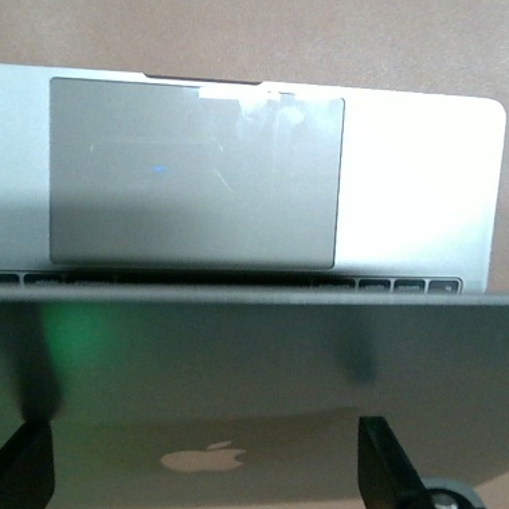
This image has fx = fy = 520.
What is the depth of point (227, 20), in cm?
23.9
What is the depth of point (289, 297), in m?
0.11
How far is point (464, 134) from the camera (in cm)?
25.8
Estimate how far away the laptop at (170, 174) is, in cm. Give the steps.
Real size ≈ 9.3 cm
Edges: (168, 279), (172, 78)
Apparent size = √((172 − 168)² + (279 − 78)²) = 201 px
Depth = focal length × real size ÷ apparent size = 520 × 9.3 ÷ 201 = 24.1 cm
